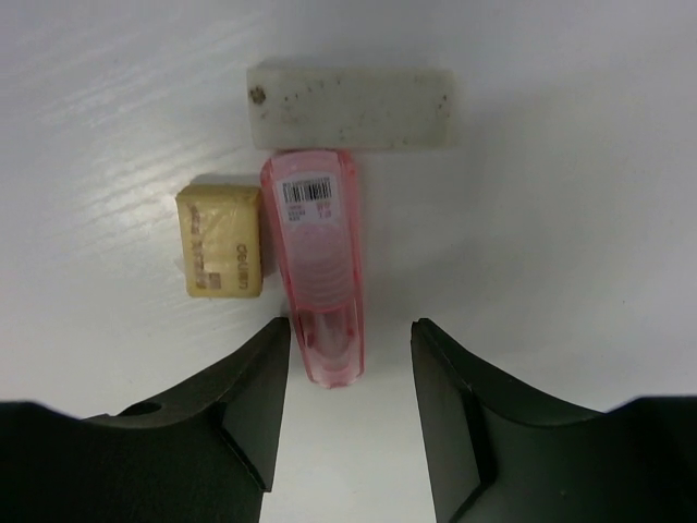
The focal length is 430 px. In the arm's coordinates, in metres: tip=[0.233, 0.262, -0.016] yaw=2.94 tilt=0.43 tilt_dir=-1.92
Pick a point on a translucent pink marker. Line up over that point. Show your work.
Translucent pink marker: pixel (310, 185)
Spot straight below the gripper: (348, 329)
Offset right in the image ≈ -0.011 m
Offset up in the image ≈ 0.053 m
Image right, in the arm's axes = (cos(yaw), sin(yaw)) = (cos(2.94), sin(2.94)) = (-0.980, 0.200)
Image up, in the arm's axes = (-sin(yaw), cos(yaw)) = (-0.200, -0.980)
Move = offset right × image right + offset up × image up = -0.011 × (-0.980, 0.200) + 0.053 × (-0.200, -0.980) = (0.000, -0.054) m
New position = tip + move = (0.233, 0.262) + (0.000, -0.054) = (0.233, 0.208) m
Length of the move = √(0.000² + (-0.054)²) = 0.054 m
Lined up before the move (within 0.02 m)? 0.054 ≥ 0.02, so no
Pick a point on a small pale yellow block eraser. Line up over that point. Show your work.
Small pale yellow block eraser: pixel (219, 215)
Spot straight below the gripper: (348, 329)
Offset right in the image ≈ -0.037 m
Offset up in the image ≈ 0.045 m
Image right, in the arm's axes = (cos(yaw), sin(yaw)) = (cos(2.94), sin(2.94)) = (-0.980, 0.200)
Image up, in the arm's axes = (-sin(yaw), cos(yaw)) = (-0.200, -0.980)
Move = offset right × image right + offset up × image up = -0.037 × (-0.980, 0.200) + 0.045 × (-0.200, -0.980) = (0.027, -0.052) m
New position = tip + move = (0.233, 0.262) + (0.027, -0.052) = (0.260, 0.210) m
Length of the move = √(0.027² + (-0.052)²) = 0.059 m
Lined up before the move (within 0.02 m)? 0.059 ≥ 0.02, so no
